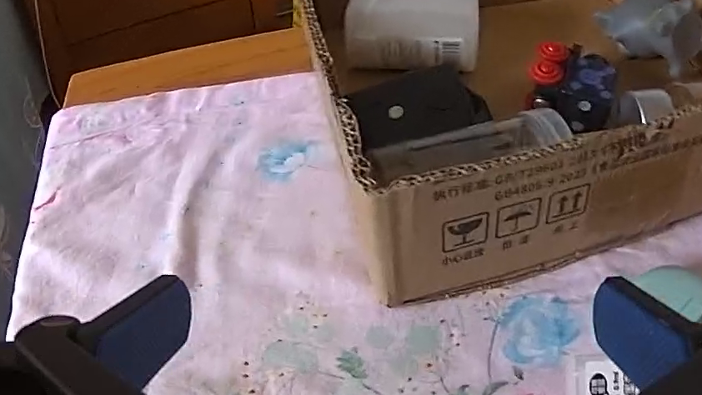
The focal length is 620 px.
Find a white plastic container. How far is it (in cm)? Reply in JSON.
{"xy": [397, 24], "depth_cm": 38.3}
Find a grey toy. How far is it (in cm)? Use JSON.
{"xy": [651, 24], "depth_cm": 36.2}
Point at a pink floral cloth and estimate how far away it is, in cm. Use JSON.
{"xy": [216, 186], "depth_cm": 34.8}
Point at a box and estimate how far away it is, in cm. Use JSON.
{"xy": [462, 227], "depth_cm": 25.3}
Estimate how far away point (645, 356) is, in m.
0.109
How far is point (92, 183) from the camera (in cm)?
35.1
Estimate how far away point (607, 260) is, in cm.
29.1
